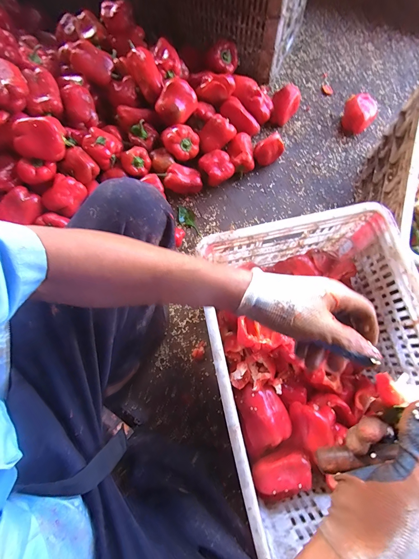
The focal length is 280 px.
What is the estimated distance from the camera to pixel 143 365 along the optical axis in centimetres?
71.2

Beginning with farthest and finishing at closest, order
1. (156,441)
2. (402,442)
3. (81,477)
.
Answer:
1. (156,441)
2. (402,442)
3. (81,477)

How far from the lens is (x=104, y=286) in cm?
29.6

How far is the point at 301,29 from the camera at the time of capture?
3.445ft

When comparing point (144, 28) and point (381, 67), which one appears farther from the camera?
point (144, 28)

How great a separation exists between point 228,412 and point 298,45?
126.3cm

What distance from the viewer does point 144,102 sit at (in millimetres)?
863

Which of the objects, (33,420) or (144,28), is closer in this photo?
(33,420)

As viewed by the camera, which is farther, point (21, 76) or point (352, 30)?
point (352, 30)

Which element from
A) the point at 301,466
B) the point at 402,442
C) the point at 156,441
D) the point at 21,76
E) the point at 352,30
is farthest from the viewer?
the point at 352,30

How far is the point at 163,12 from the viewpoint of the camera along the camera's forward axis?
1.038m

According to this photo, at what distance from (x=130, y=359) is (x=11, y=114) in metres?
0.783

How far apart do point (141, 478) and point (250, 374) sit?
0.274 meters

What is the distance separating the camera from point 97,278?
285 mm

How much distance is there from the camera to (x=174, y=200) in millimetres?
844

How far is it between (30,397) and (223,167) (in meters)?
0.691

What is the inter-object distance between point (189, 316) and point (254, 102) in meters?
0.677

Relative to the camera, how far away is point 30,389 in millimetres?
362

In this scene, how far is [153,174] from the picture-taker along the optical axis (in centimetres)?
79.8

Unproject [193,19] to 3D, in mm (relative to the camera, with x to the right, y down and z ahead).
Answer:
(-56, -891, 959)

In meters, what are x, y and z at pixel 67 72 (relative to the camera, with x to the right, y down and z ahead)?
(-0.481, -0.701, 0.948)

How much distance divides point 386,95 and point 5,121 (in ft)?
3.881

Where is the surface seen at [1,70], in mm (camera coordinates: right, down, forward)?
(-590, -591, 793)
